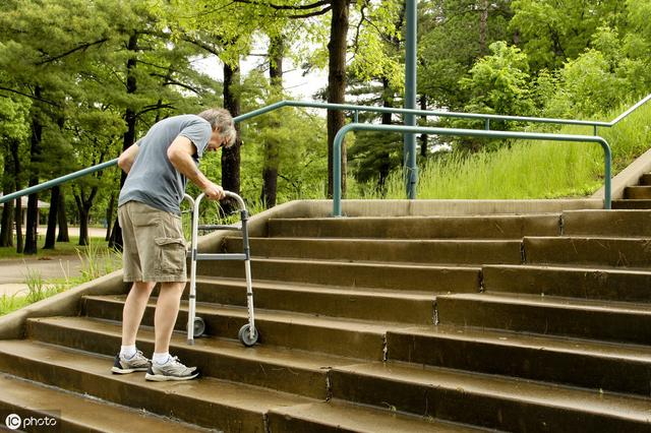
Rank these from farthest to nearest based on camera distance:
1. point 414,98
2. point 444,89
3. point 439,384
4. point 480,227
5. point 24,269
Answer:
point 444,89
point 24,269
point 414,98
point 480,227
point 439,384

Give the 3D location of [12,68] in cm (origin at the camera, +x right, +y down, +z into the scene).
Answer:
(-906, -429, 2241)

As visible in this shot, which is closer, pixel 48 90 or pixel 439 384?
pixel 439 384

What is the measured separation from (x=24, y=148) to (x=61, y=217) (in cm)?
749

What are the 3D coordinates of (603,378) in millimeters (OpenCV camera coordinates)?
(1485, 866, 4129)

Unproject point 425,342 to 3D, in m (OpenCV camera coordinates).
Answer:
(0.62, 0.78, 4.80)

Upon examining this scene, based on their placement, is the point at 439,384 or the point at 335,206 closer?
the point at 439,384

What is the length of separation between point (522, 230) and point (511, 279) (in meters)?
1.08

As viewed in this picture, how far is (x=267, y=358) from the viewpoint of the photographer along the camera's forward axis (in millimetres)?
5246

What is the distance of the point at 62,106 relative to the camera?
1024 inches

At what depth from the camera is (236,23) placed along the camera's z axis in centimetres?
1413

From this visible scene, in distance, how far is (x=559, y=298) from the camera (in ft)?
17.0

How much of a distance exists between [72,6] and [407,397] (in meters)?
20.4

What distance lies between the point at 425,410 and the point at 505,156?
24.6 ft

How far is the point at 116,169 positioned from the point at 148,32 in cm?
1273

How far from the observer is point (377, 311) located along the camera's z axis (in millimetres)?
5629

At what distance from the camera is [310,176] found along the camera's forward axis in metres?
36.8

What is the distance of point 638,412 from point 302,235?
4.52 meters

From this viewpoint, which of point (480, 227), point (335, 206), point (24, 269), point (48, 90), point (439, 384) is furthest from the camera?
point (48, 90)

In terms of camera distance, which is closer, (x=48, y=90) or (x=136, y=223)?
(x=136, y=223)

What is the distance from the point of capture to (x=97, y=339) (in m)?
6.48

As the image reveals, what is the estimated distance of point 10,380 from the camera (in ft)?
20.8

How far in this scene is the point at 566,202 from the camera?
26.5ft
